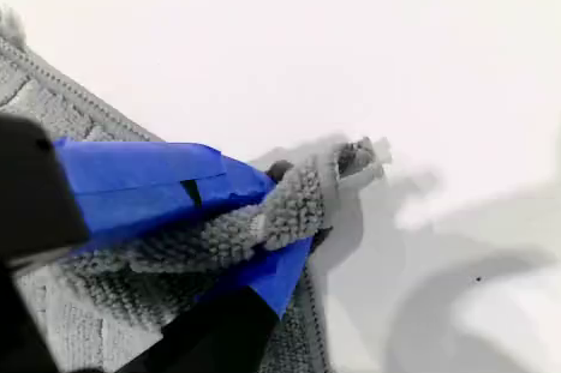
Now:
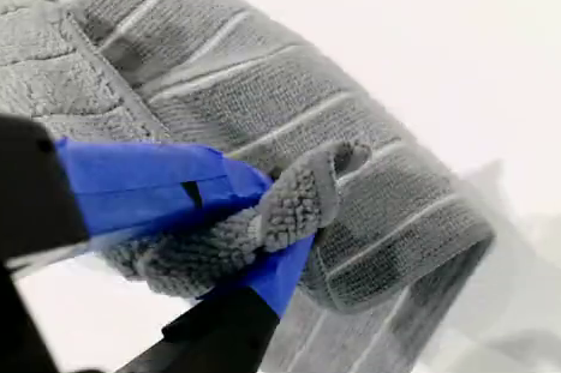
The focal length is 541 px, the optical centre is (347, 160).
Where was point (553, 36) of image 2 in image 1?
out of view
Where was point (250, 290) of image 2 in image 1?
on the gripper
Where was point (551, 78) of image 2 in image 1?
out of view
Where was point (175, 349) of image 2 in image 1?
on the gripper
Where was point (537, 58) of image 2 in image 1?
out of view
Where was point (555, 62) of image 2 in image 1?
out of view
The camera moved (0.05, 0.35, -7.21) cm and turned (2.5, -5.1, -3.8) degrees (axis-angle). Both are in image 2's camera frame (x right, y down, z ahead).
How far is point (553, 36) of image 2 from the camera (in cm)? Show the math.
Same point in image 1: out of view, so can't triangulate
Estimated depth: about 17.3 cm
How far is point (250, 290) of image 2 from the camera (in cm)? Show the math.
Same point in image 1: it moves with the camera, so can't triangulate
Estimated depth: about 10.2 cm
